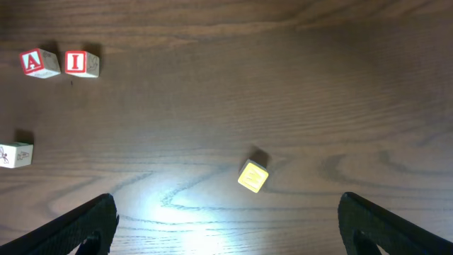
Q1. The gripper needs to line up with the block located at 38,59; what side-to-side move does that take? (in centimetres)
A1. 26 cm left

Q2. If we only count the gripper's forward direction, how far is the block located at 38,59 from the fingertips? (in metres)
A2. 0.25 m

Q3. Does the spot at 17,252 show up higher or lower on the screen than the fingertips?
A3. lower

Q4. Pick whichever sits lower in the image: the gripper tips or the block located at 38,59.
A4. the gripper tips

